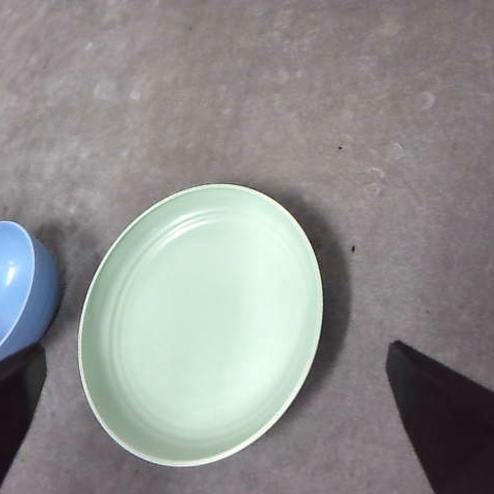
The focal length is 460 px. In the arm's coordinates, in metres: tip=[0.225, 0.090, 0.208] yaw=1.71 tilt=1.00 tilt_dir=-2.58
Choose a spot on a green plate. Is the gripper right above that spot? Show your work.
Green plate: at (202, 313)
Where the gripper would land: (392, 435)
Gap right in the picture ≈ -0.121 m
Gap up in the picture ≈ 0.091 m
Picture right, in the arm's axes = (cos(yaw), sin(yaw)) = (cos(1.71), sin(1.71)) = (-0.139, 0.990)
Picture up, in the arm's axes = (-sin(yaw), cos(yaw)) = (-0.990, -0.139)
Move = gap right × picture right + gap up × picture up = -0.121 × (-0.139, 0.990) + 0.091 × (-0.990, -0.139) = (-0.073, -0.132) m
Goal = tip + move = (0.225, 0.090) + (-0.073, -0.132) = (0.152, -0.042) m
Length of the move = √((-0.073)² + (-0.132)²) = 0.151 m
Lined up (within 0.02 m)? 0.151 ≥ 0.02, so no
